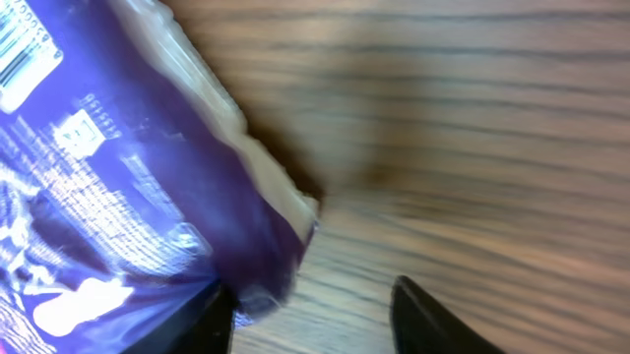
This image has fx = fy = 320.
Should the jaws be shifted right to match up with the barcode at <31, 55>? Reply YES or NO.
Answer: NO
Am I supposed to move up or down in my camera frame to point at the barcode at <31, 55>?
Answer: To line up on the barcode at <31, 55>, the camera view shows the gripper should go up.
